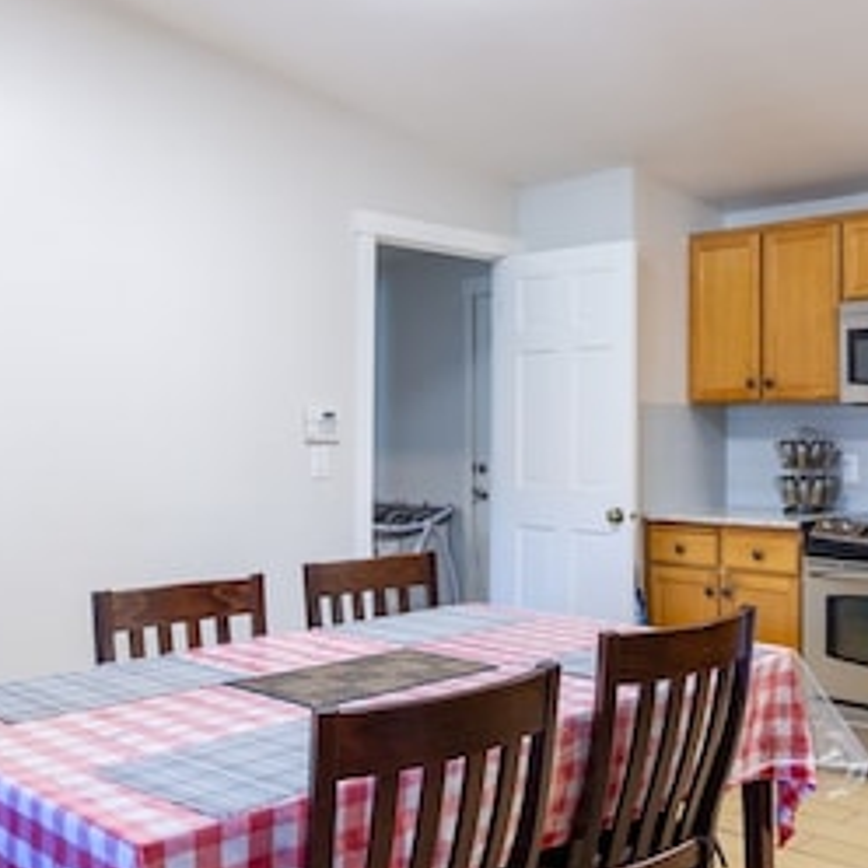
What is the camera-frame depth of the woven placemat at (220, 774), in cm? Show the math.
Edges: (103, 778), (311, 728)
True size across the line of sight: about 31.0 cm
Apparent size = sqrt((311 - 103)^2 + (778 - 728)^2) = 214 px
Focal length: about 1120 px
Depth = focal length * true size / apparent size = 1120 * 31.0 / 214 = 162.2 cm
